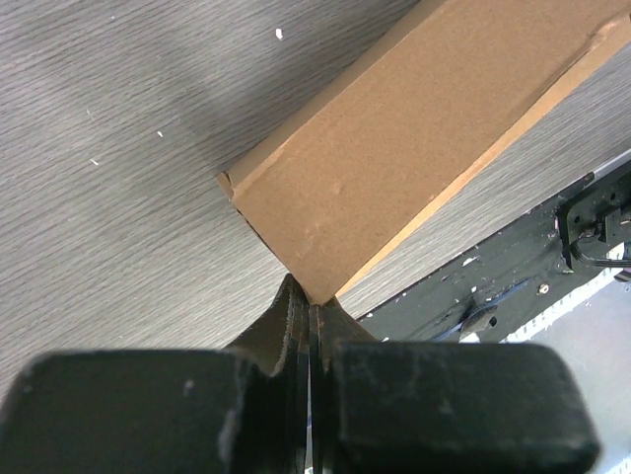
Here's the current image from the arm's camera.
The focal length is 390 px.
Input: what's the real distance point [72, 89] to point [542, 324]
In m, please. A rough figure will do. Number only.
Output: 0.41
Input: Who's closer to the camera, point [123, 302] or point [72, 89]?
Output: point [72, 89]
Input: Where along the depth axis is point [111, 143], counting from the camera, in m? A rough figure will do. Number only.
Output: 0.19
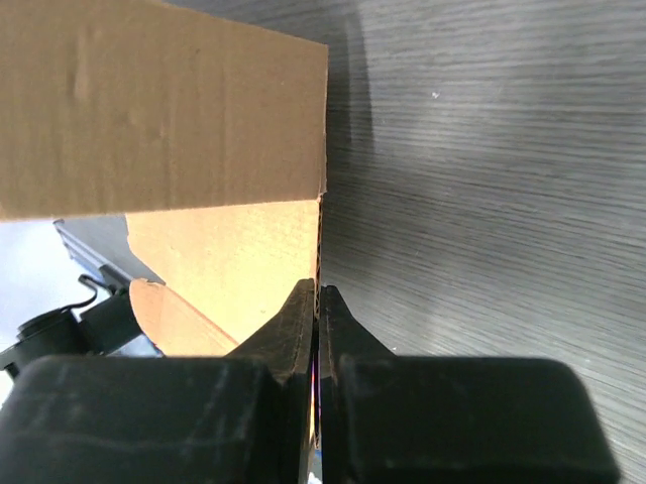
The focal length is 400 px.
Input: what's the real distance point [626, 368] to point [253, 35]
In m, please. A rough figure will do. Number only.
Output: 0.15
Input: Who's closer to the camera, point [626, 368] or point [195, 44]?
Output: point [195, 44]
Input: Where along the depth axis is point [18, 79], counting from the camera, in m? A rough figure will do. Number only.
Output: 0.08
